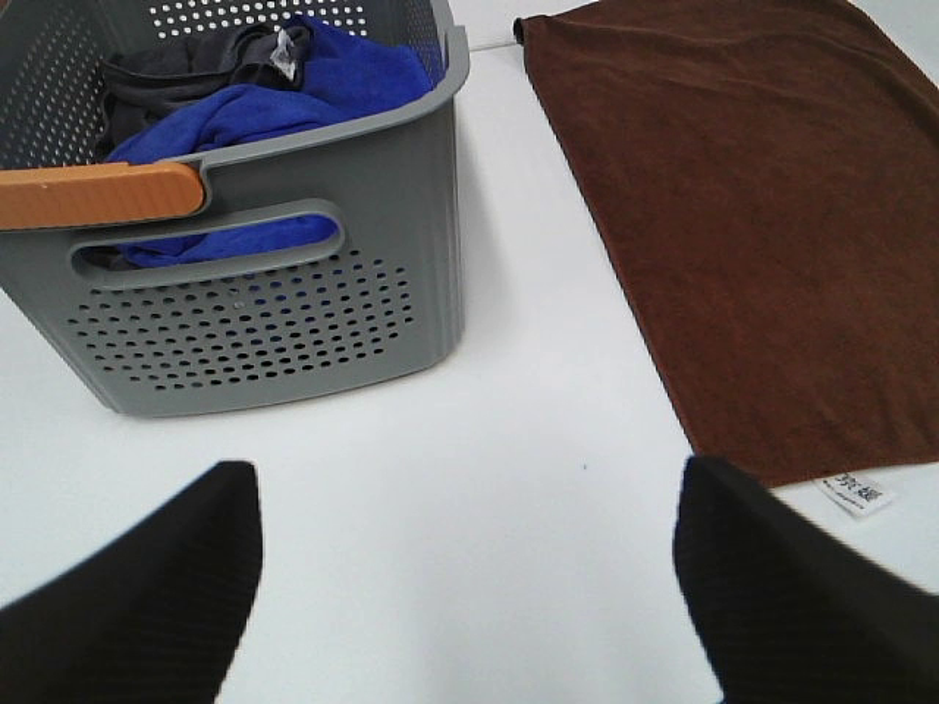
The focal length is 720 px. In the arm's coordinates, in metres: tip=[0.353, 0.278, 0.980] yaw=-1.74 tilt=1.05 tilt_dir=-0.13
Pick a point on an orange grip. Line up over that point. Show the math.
Orange grip: pixel (96, 194)
Going straight down, the gripper lands: below the image
Gap right in the image ~ -0.151 m
Gap up in the image ~ 0.169 m
Image right, in the arm's axes = (cos(yaw), sin(yaw)) = (cos(-1.74), sin(-1.74)) = (-0.168, -0.986)
Image up, in the arm's axes = (-sin(yaw), cos(yaw)) = (0.986, -0.168)
Move = gap right * image right + gap up * image up = -0.151 * (-0.168, -0.986) + 0.169 * (0.986, -0.168) = (0.192, 0.120) m
Goal = tip + move = (0.353, 0.278) + (0.192, 0.120) = (0.545, 0.398) m
Distance to move = sqrt(0.192**2 + 0.120**2) = 0.226 m
Lined up before moving (within 0.02 m)? 0.226 >= 0.02, so no
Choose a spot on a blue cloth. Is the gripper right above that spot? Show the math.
Blue cloth: pixel (264, 110)
Going straight down, the gripper lands: below the image
Gap right in the image ~ -0.146 m
Gap up in the image ~ 0.371 m
Image right, in the arm's axes = (cos(yaw), sin(yaw)) = (cos(-1.74), sin(-1.74)) = (-0.168, -0.986)
Image up, in the arm's axes = (-sin(yaw), cos(yaw)) = (0.986, -0.168)
Move = gap right * image right + gap up * image up = -0.146 * (-0.168, -0.986) + 0.371 * (0.986, -0.168) = (0.390, 0.082) m
Goal = tip + move = (0.353, 0.278) + (0.390, 0.082) = (0.743, 0.360) m
Distance to move = sqrt(0.390**2 + 0.082**2) = 0.399 m
Lined up (within 0.02 m)? 0.399 >= 0.02, so no
